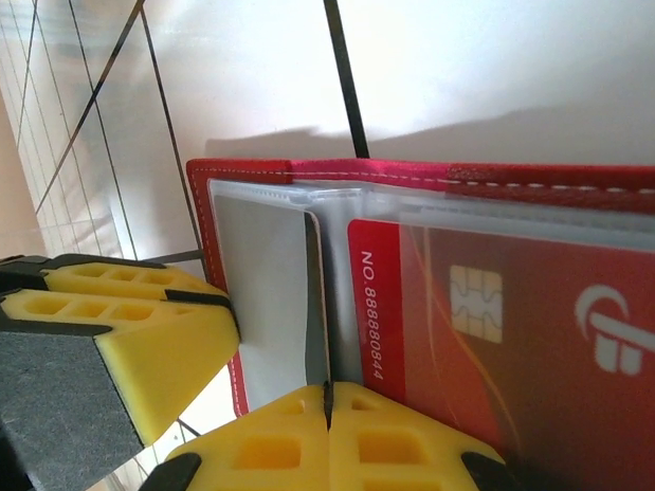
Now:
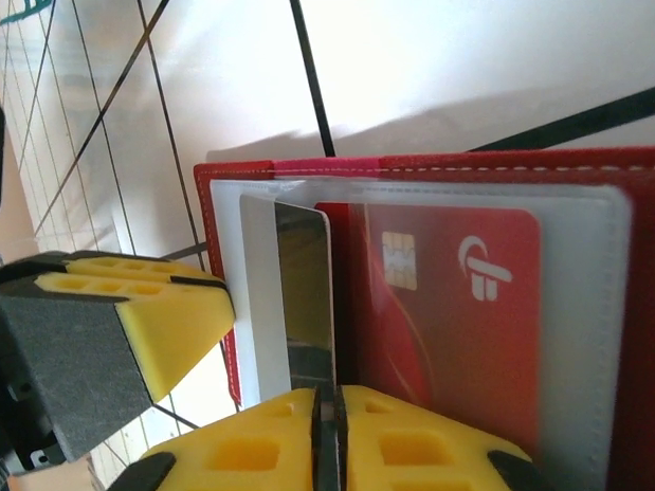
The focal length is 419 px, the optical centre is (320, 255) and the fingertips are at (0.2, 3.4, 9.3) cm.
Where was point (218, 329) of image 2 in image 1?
[223, 356]
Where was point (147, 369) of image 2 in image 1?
[136, 410]
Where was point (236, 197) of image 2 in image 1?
[242, 203]
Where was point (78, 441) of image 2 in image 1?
[58, 489]
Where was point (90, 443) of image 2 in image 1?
out of view
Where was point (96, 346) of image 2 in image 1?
[74, 385]
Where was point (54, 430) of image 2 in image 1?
[29, 477]
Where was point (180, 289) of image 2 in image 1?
[174, 310]
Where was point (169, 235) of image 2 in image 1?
[170, 232]
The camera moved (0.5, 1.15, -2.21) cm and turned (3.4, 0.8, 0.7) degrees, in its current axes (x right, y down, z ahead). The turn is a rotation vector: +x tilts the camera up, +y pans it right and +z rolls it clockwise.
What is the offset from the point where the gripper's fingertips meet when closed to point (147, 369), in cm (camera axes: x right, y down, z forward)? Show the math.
Same point in image 1: (136, 410)
Lens distortion: small
With the camera's turn undone = (136, 410) rotated by (-3.4, -0.8, -0.7) degrees = (126, 442)
Parallax in y = 442 - 369 = 73 px
Pixels from centre = 442 - 255 = 187 px
Depth = (focal length * move down - pixels from centre * move ahead) / parallax = (419 * 1.15 - 187 * (-2.21)) / 73 = (481.85 - (-413.27)) / 73 = 895.12 / 73 = 12.3 cm
Right of the camera = (x - centre x) * depth / focal length = (147 - 320) * 12.3 / 419 = -5.1 cm
Down from the camera = (y - centre y) * depth / focal length = (369 - 255) * 12.3 / 419 = 3.3 cm
From the fingertips = (right, down, depth) - fingertips = (-5.1, 3.3, 12.3) - (0.2, 3.4, 9.3) = (-5.3, -0.1, 3.0) cm
If I closed now, would that point be between the fingertips? no
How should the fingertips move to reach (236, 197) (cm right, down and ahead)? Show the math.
Same point in image 1: (242, 203)
Lens distortion: small
With the camera's turn undone = (242, 203) rotated by (-3.4, -0.8, -0.7) degrees = (236, 229)
Parallax in y = 229 - 197 = 32 px
Pixels from centre = 229 - 255 = -26 px
Depth = (focal length * move down - pixels from centre * move ahead) / parallax = (419 * 1.15 - (-26) * (-2.21)) / 32 = (481.85 - 57.46) / 32 = 424.39 / 32 = 13.3 cm
Right of the camera = (x - centre x) * depth / focal length = (236 - 320) * 13.3 / 419 = -2.7 cm
Down from the camera = (y - centre y) * depth / focal length = (197 - 255) * 13.3 / 419 = -1.8 cm
From the fingertips = (right, down, depth) - fingertips = (-2.7, -1.8, 13.3) - (0.2, 3.4, 9.3) = (-2.9, -5.2, 4.0) cm
If I closed now, would that point be between the fingertips? no
